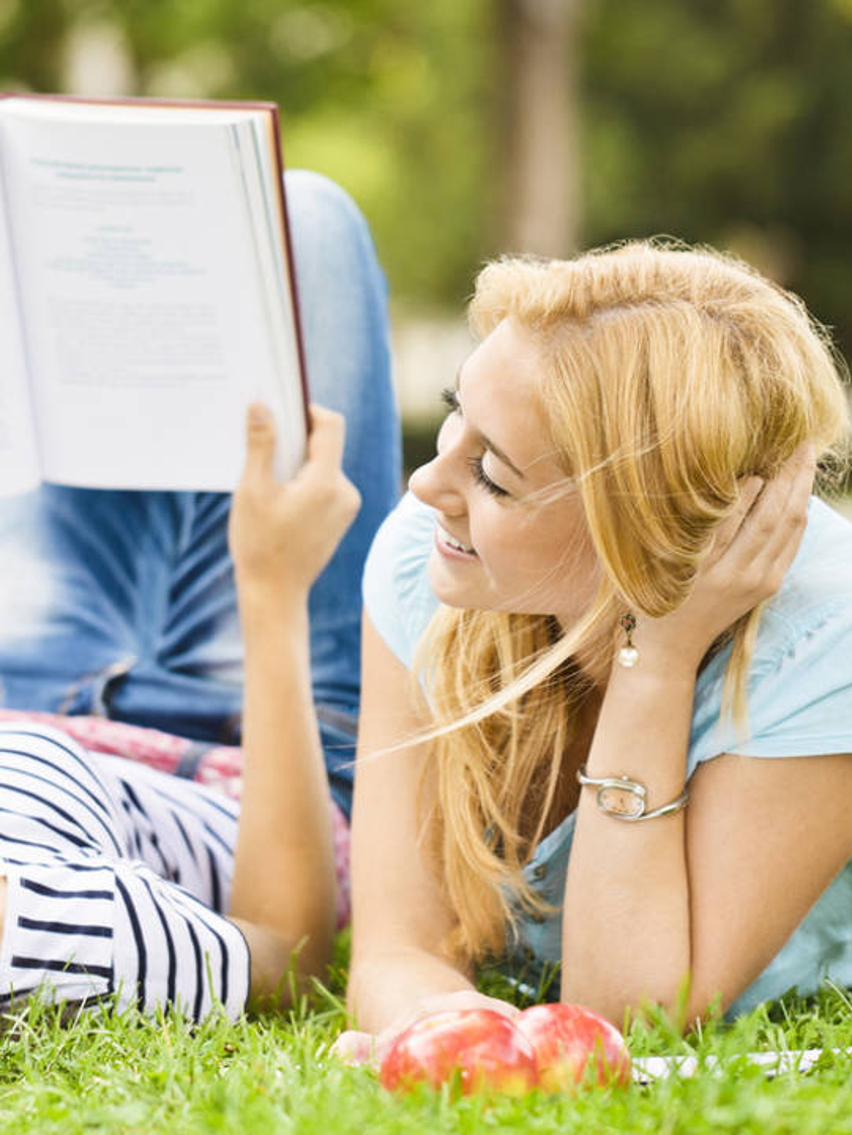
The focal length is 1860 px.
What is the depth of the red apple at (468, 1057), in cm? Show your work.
Edge pixels: (379, 1066), (538, 1075)
True size: about 17.8 cm
Size in pixels = sqrt((538 - 379)^2 + (1075 - 1066)^2) = 159 px
Depth = focal length * true size / size in pixels = 1860 * 17.8 / 159 = 208.2 cm
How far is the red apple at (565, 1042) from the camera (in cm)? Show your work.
Edge pixels: (516, 1017), (630, 1080)
True size: about 14.7 cm
Size in pixels = sqrt((630 - 516)^2 + (1080 - 1017)^2) = 130 px
Depth = focal length * true size / size in pixels = 1860 * 14.7 / 130 = 210.3 cm
